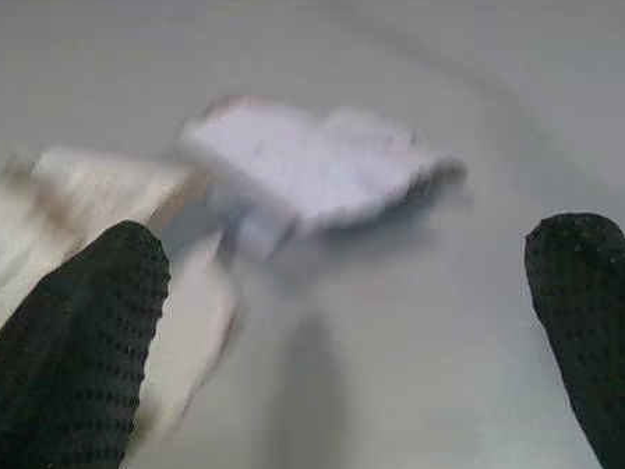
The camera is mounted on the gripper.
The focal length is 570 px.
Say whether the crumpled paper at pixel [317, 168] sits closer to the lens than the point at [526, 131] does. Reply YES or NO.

YES

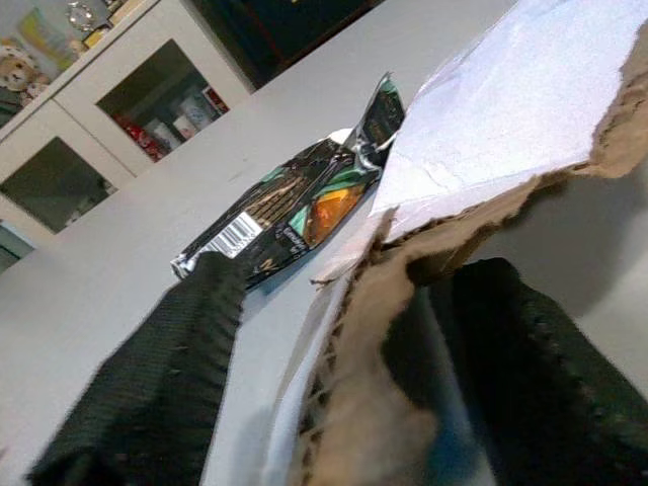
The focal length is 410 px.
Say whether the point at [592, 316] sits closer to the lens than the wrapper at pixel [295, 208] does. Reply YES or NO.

YES

